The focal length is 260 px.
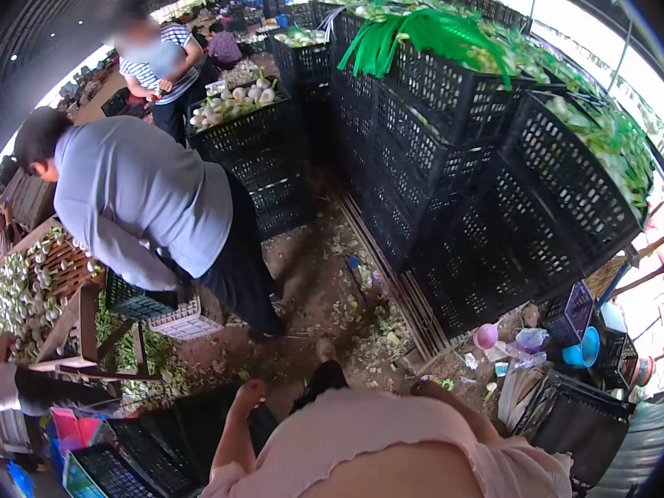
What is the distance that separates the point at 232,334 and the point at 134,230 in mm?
1128

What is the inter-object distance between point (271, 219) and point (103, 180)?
1.211m

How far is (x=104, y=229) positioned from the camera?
0.378 meters

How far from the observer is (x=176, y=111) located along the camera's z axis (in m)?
1.396

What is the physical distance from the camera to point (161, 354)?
1.375 m

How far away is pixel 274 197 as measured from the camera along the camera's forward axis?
4.629ft

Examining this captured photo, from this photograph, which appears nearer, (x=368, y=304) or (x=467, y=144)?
(x=467, y=144)

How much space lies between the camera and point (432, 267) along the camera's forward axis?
1.293 meters

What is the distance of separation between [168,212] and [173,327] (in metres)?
1.004

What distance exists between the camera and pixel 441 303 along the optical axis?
1.287 metres

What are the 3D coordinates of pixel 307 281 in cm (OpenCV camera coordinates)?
(-15.5, 20.7, 161.2)

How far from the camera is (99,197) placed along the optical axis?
346 mm

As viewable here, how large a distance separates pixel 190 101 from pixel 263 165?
0.719 meters

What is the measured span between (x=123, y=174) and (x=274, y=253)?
132.4 centimetres

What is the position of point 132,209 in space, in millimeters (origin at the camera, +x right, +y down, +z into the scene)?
(-424, -90, 422)

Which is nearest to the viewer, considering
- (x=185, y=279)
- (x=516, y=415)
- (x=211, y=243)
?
(x=211, y=243)

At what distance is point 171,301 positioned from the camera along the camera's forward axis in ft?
3.235

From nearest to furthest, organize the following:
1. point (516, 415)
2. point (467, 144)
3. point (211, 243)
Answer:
1. point (211, 243)
2. point (467, 144)
3. point (516, 415)

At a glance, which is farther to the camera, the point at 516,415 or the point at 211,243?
the point at 516,415

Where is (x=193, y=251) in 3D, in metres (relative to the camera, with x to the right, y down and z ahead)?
(-0.334, 0.005, 0.559)

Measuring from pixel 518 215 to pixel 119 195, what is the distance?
1.030 m

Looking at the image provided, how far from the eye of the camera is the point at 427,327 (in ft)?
4.272

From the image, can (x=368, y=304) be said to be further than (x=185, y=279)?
Yes
